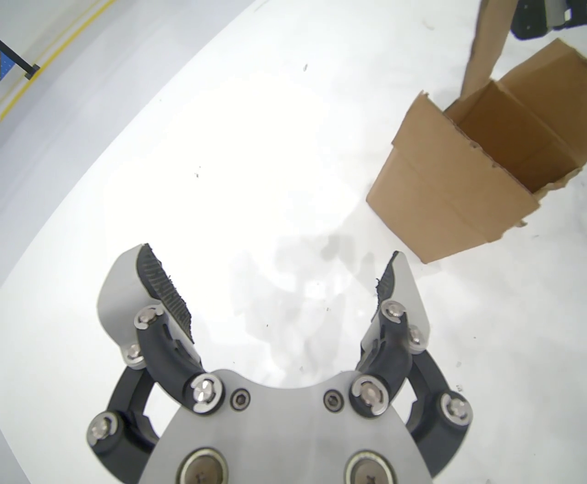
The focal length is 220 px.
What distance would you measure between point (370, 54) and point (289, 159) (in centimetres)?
16.4

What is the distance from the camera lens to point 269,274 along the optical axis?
0.200m

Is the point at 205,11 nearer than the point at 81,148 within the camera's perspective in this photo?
No

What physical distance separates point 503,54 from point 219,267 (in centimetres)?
39.3

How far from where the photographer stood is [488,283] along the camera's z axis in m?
0.173

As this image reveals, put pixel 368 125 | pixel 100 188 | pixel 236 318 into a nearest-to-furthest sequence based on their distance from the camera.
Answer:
pixel 236 318 → pixel 368 125 → pixel 100 188

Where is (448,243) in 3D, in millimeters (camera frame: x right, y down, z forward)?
(105, -2, 139)

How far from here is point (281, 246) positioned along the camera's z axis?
8.05 inches

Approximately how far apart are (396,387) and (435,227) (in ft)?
0.368

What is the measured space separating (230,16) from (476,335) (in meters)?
1.887

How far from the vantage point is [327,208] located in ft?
0.679

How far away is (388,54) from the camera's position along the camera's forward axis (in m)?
0.237

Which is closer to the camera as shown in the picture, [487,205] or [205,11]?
[487,205]

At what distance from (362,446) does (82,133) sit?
1.781m

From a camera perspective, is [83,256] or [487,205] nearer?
[487,205]

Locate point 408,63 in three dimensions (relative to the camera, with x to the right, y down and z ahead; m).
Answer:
(0.137, -0.203, 0.231)

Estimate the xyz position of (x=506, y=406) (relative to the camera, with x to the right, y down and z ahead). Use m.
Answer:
(0.172, 0.124, 0.151)

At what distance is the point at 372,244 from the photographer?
19.4 centimetres

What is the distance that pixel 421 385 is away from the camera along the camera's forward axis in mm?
76

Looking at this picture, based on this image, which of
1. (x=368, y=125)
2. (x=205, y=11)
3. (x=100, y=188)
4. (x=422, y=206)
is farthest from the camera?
(x=205, y=11)

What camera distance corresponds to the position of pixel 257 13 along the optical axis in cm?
28.1

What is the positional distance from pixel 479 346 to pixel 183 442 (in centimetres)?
21.5

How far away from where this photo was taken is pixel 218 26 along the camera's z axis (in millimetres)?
1239
